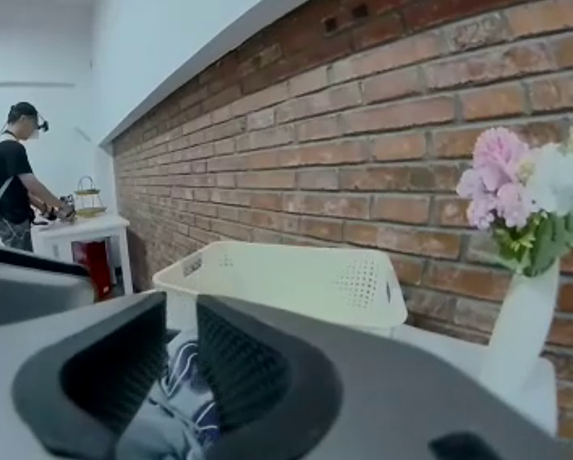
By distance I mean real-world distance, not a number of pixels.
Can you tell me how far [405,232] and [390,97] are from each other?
25.8cm

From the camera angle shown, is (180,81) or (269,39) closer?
(269,39)

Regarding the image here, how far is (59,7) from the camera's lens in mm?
1075

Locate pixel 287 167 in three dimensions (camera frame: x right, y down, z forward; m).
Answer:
(0.007, -0.163, 0.657)

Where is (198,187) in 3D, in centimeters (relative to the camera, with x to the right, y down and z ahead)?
(-35.9, -17.4, 96.5)

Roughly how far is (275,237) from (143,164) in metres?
1.143

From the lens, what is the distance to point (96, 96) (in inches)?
58.86

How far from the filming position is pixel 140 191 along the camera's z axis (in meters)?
1.452

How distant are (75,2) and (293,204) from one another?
10.178ft

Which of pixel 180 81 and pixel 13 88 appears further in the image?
pixel 13 88

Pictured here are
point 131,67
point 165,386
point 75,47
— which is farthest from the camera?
point 75,47

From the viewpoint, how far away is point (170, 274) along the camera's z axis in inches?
15.82

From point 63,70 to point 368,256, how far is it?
2.829m

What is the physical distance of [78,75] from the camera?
4.825 ft

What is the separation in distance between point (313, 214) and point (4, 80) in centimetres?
279.3

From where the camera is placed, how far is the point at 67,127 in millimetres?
1511

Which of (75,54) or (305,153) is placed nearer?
(305,153)

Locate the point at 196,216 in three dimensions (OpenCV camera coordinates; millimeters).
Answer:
(-376, -51, 1002)

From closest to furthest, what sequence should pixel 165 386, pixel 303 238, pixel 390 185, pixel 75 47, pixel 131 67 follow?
pixel 165 386
pixel 390 185
pixel 303 238
pixel 131 67
pixel 75 47

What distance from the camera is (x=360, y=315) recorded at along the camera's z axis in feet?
1.669

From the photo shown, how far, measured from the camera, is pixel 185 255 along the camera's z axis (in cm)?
113.3

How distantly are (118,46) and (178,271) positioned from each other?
1.506 meters

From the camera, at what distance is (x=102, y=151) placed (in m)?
1.795
